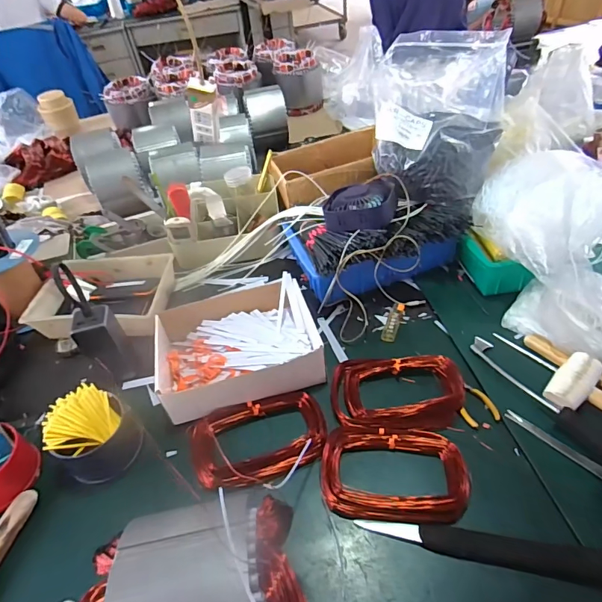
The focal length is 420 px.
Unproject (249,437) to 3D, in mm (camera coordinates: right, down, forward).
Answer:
(-72, 192, 587)

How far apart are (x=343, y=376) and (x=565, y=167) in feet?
1.392

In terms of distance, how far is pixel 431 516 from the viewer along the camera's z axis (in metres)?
0.496

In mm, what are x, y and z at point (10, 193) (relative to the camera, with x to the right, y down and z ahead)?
(-807, -300, 1160)

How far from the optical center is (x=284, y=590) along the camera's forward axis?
296 millimetres

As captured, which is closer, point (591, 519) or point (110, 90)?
point (591, 519)

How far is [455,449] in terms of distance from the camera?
1.743 feet

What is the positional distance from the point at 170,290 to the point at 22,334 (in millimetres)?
289

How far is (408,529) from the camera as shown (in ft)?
1.601

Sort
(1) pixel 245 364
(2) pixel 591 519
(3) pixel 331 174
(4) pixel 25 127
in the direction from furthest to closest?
1. (4) pixel 25 127
2. (3) pixel 331 174
3. (1) pixel 245 364
4. (2) pixel 591 519

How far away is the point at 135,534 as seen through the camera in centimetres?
34.1

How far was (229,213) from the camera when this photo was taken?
2.883 feet

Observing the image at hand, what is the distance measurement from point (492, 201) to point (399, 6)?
190.2 centimetres

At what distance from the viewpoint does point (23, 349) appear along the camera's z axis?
0.769m

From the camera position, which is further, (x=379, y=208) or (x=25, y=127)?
(x=25, y=127)

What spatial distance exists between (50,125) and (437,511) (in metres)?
1.653

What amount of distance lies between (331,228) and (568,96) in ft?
1.946

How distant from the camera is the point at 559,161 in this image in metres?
0.606

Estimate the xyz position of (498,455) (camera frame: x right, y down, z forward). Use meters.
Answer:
(0.256, 0.200, 0.541)

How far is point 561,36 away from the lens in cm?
205.9

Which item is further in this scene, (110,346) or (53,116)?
(53,116)

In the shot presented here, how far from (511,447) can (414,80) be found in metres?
0.629

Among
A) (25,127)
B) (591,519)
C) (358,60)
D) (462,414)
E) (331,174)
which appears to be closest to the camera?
(591,519)
